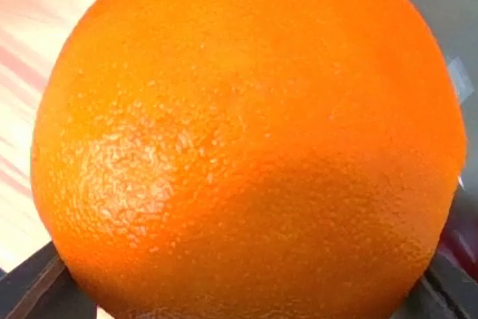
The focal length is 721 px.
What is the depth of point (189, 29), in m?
0.10
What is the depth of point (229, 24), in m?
0.10
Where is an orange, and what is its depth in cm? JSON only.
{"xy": [249, 144], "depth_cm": 9.5}
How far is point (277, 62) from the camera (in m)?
0.10
